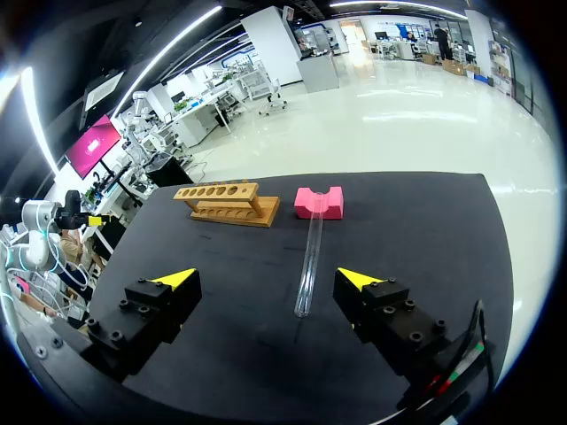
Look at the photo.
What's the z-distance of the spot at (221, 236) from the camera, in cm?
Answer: Close to 38.6 centimetres.
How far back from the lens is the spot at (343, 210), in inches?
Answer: The spot at (343, 210) sits about 12.4 inches away.
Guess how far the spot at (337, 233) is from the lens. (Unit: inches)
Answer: Looks like 11.5 inches.
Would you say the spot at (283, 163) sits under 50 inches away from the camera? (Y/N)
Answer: N
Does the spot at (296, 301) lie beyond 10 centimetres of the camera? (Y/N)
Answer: Y
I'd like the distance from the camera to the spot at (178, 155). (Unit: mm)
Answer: Maybe 3502 millimetres.
